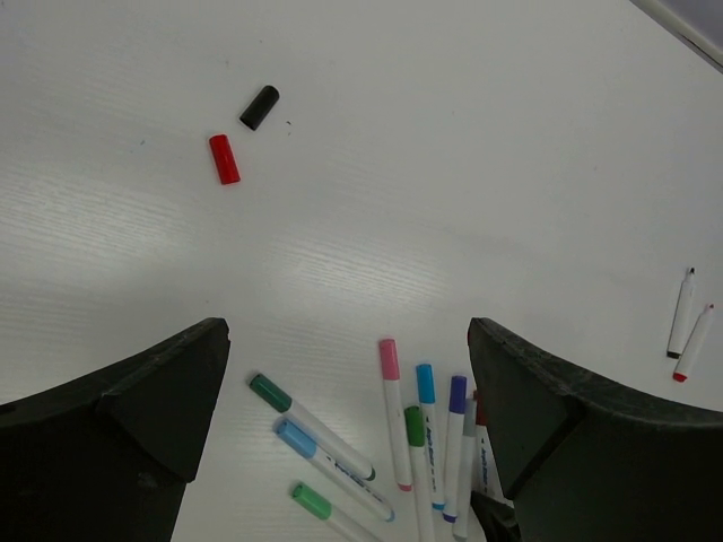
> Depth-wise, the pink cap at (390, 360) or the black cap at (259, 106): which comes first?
Pretty sure it's the black cap.
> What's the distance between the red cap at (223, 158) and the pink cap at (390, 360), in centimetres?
Around 18.8cm, point to point.
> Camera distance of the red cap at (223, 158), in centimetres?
The depth is 28.4cm.
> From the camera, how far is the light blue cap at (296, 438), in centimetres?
Estimated at 30.7cm.
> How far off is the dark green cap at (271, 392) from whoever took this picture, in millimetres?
The camera is 300mm from the dark green cap at (271, 392).
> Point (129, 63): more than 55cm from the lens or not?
No
